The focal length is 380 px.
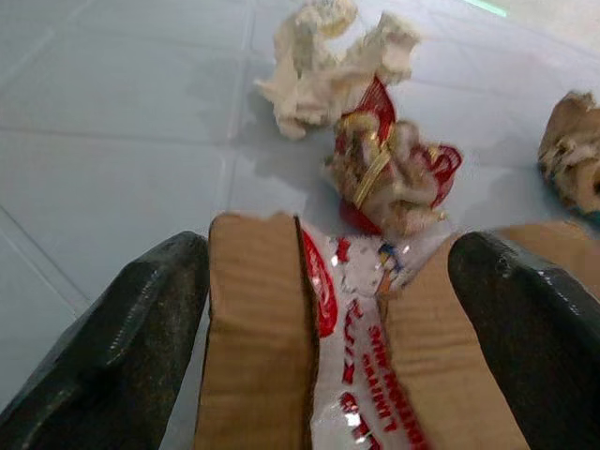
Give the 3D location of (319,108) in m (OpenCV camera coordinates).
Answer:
(0.009, -0.054, 0.183)

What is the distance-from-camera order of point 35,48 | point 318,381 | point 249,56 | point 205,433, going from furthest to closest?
point 249,56 > point 35,48 > point 318,381 > point 205,433

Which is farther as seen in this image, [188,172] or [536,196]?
[536,196]

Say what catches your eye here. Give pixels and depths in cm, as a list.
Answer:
- red-and-gold wrapper [394, 172]: 14.9 cm
- red-printed wrapper [365, 376]: 11.4 cm

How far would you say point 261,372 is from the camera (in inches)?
3.73

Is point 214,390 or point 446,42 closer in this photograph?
point 214,390

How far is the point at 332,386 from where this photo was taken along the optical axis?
0.364 ft

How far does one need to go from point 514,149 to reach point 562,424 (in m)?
0.235

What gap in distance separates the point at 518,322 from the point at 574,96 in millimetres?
241

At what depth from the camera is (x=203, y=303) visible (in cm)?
10.1

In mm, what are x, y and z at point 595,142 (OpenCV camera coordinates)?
(177, -46, 225)

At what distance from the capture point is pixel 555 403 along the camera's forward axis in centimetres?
6.4

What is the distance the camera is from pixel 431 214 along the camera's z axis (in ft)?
0.510

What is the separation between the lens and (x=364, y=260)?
14.6cm

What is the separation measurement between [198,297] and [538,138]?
29.1 cm

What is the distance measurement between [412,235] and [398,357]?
0.052 meters

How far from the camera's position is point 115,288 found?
67mm

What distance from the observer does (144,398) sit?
0.063 meters
